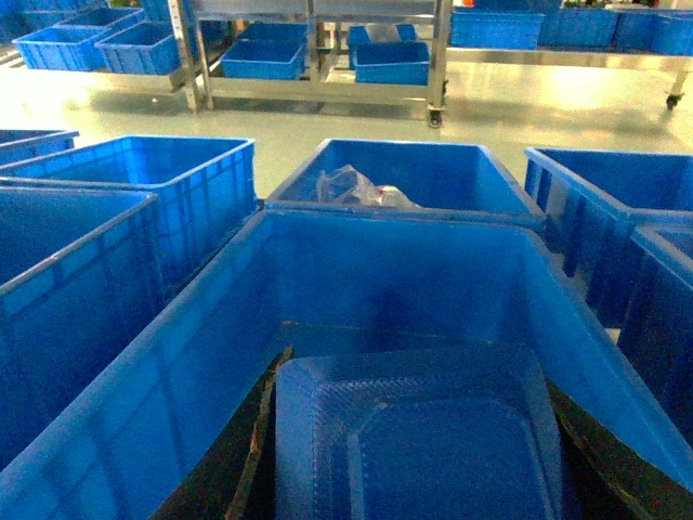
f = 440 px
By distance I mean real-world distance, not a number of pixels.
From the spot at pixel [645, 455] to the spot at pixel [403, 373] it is 9 in.
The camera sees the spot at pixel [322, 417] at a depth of 3 in.
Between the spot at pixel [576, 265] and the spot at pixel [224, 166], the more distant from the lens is the spot at pixel [224, 166].
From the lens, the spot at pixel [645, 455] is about 9 in away.
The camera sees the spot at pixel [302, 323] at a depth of 23 in.
